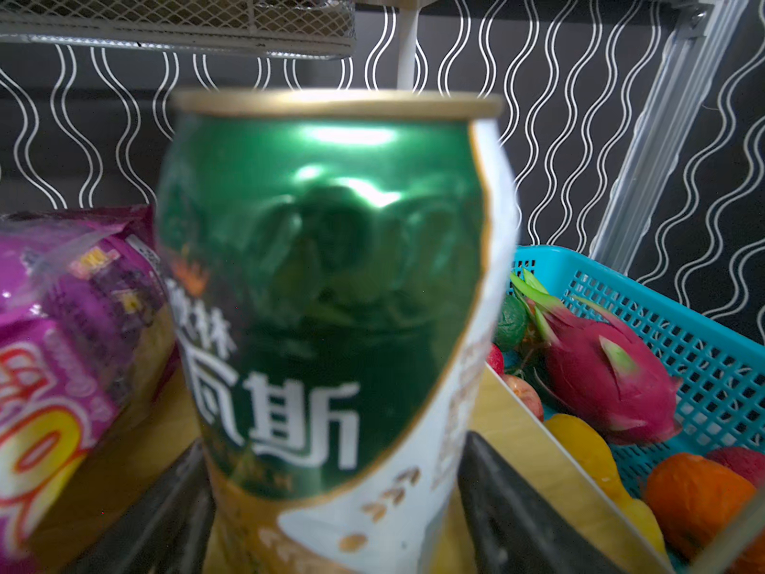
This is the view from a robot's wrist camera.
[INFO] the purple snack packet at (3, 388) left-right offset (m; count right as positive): -0.059
